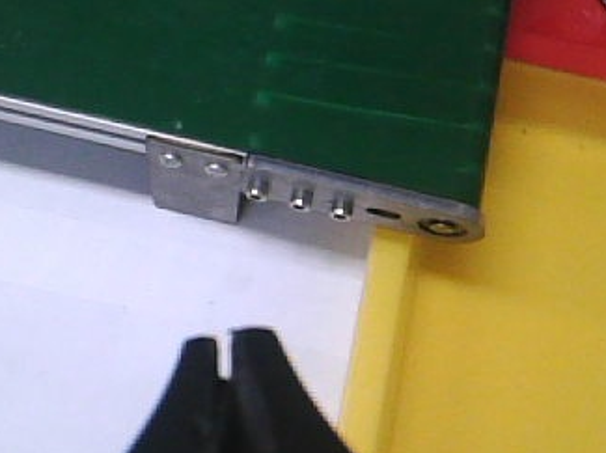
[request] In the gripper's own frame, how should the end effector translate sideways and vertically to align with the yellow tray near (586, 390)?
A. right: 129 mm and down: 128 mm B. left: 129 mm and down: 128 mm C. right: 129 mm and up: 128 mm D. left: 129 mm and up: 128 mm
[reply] A
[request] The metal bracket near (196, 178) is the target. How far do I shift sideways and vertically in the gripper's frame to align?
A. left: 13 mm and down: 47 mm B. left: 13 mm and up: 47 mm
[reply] A
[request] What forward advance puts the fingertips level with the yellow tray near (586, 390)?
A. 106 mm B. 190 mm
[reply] B
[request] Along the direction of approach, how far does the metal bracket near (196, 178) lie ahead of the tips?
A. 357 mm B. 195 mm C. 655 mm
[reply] B
